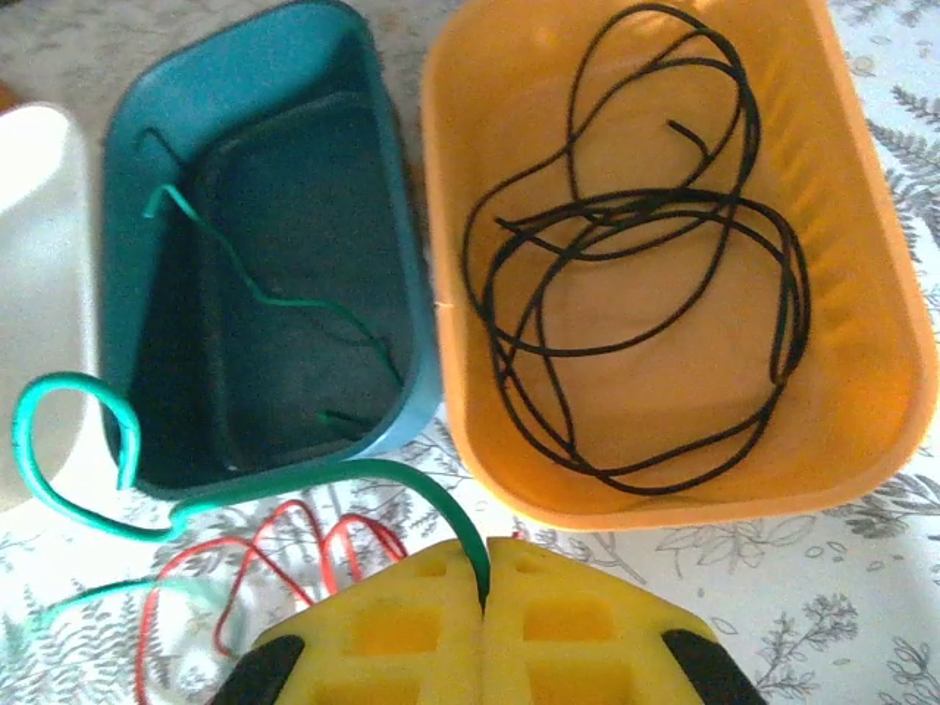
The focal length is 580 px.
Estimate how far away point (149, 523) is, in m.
0.322
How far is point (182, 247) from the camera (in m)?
0.339
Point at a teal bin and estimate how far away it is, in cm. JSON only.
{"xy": [404, 219], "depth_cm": 24.4}
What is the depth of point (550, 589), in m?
0.072
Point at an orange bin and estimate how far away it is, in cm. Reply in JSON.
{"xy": [881, 294], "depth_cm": 19.7}
